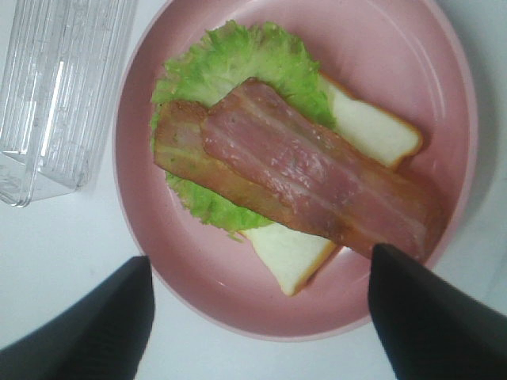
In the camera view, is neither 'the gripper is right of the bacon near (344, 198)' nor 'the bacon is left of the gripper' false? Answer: no
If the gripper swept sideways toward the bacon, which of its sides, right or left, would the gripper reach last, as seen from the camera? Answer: right
